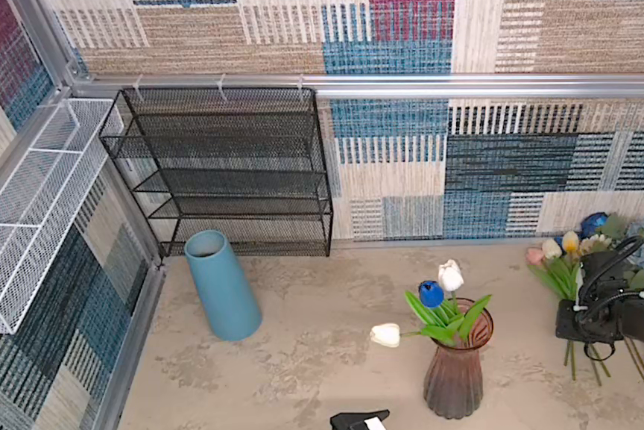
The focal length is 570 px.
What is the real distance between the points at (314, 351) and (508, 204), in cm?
52.3
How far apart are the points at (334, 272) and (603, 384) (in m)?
0.573
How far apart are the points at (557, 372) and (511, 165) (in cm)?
42.2
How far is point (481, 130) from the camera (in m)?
1.082
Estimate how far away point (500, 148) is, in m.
1.113
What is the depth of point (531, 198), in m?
1.212
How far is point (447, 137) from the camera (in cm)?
109.1
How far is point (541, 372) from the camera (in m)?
1.032
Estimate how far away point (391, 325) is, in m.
0.791
